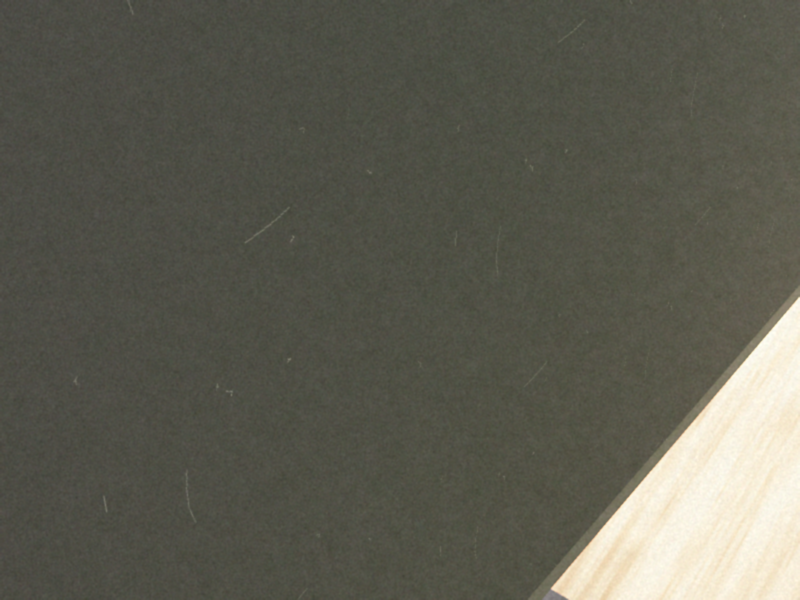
Question: distance camera the spot at pixel (455, 493)
Options: 31 centimeters | 22 centimeters
Answer: 31 centimeters

Question: Distance to the spot at pixel (650, 417) exceeds distance to the spot at pixel (536, 435) by how much?
Options: 4 centimeters | 8 centimeters
Answer: 8 centimeters

Question: I need to know which is nearer the camera, the spot at pixel (761, 312) or the spot at pixel (791, 315).
Options: the spot at pixel (791, 315) | the spot at pixel (761, 312)
Answer: the spot at pixel (761, 312)

Question: Which object has the greater depth, the spot at pixel (189, 476) or the spot at pixel (667, 465)?
Options: the spot at pixel (667, 465) | the spot at pixel (189, 476)
Answer: the spot at pixel (667, 465)

